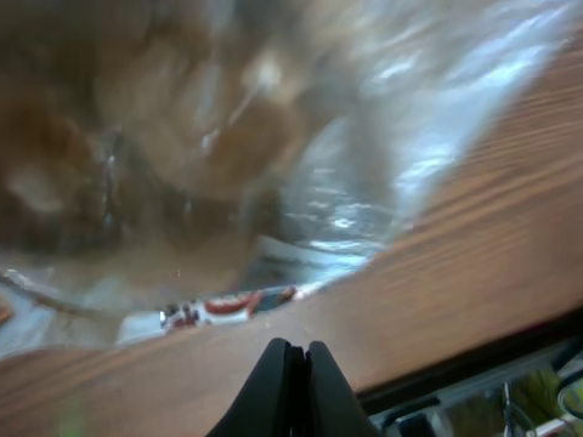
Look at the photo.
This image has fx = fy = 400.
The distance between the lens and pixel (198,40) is 8.4 centimetres.
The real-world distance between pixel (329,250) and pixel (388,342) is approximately 11.8 centimetres.
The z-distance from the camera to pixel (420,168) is 13.7 centimetres.
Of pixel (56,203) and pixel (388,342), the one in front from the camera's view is pixel (56,203).
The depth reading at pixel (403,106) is 11.5 centimetres.
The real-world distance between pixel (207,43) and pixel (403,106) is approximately 5.9 centimetres.
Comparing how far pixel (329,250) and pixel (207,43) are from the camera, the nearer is pixel (207,43).
